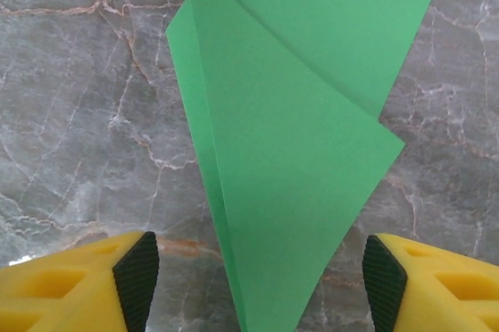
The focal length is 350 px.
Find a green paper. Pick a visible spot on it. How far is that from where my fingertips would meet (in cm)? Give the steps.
Where the fingertips would meet: at (261, 249), depth ≈ 9.3 cm
Green paper: at (303, 159), depth ≈ 11.6 cm
Ahead = object depth − fingertip depth = 11.6 − 9.3 = 2.3 cm
Right of the fingertips ≈ 1.4 cm
Down from the fingertips ≈ -2.2 cm
Total distance = √(ahead² + right² + down²) = √(2.3² + 1.4² + (-2.2)²) = 3.5 cm
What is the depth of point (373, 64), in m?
0.14
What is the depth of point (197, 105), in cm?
13.9
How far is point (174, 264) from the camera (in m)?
0.13
